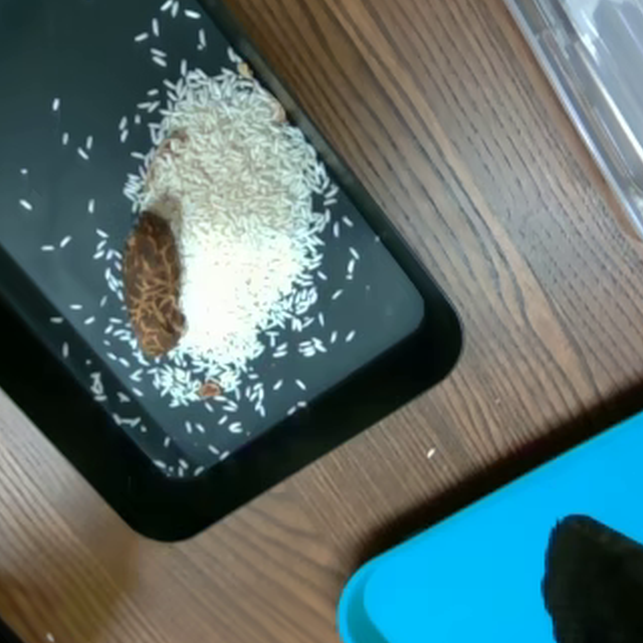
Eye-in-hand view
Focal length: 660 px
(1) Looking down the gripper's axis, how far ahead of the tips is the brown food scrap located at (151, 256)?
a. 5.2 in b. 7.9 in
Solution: b
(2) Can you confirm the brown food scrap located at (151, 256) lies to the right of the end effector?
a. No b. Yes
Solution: a
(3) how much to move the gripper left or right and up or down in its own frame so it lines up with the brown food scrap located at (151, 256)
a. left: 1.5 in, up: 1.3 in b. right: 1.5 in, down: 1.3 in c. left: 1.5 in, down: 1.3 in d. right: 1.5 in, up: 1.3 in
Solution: c
